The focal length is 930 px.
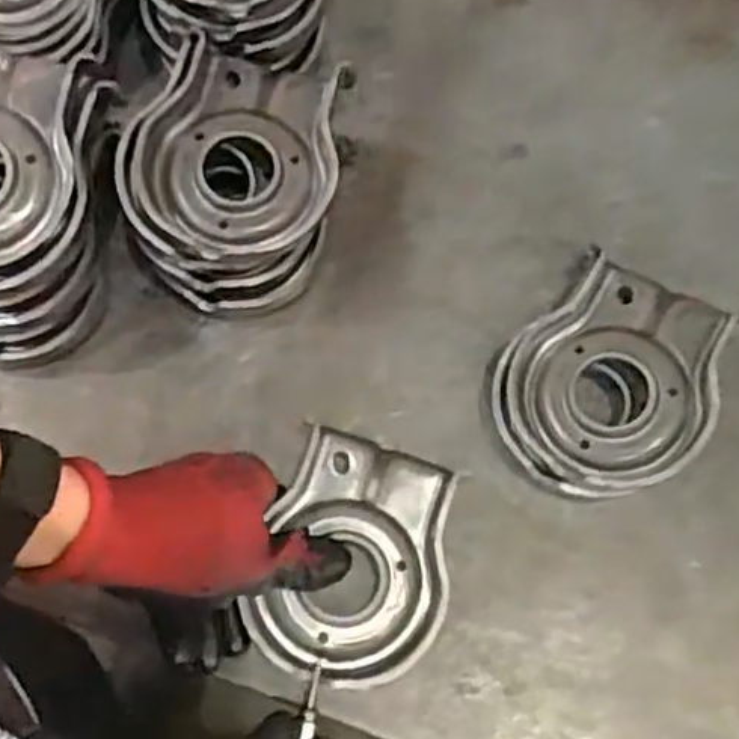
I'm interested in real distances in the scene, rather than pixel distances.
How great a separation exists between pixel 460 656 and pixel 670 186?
306mm

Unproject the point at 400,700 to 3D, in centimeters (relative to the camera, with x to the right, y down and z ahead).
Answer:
(1.6, 16.7, 47.1)

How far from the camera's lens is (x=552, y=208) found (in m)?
0.557

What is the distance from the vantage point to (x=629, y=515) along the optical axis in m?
0.495

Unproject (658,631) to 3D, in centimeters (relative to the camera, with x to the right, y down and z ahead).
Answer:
(14.6, 13.3, 47.3)

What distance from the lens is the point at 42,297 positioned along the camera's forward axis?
0.483 m

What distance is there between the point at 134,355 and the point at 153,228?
86mm

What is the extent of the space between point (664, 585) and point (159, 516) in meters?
0.260

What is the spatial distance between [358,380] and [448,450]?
2.55 inches

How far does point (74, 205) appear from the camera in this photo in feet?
1.517

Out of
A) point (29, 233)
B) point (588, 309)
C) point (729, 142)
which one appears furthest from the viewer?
point (729, 142)

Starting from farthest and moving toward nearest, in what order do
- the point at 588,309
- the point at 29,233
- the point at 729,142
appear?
the point at 729,142
the point at 588,309
the point at 29,233

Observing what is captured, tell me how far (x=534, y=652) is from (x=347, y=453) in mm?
140

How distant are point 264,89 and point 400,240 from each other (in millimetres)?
114

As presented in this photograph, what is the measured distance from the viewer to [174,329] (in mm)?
538

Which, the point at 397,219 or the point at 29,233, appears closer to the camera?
the point at 29,233

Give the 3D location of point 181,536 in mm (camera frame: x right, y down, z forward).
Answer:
(-81, 72, 403)

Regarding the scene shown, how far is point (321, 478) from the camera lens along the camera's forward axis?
49.2 cm

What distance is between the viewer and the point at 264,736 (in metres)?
0.436

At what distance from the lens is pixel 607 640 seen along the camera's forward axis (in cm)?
47.4

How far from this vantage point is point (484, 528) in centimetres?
49.6

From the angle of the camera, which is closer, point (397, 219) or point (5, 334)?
point (5, 334)
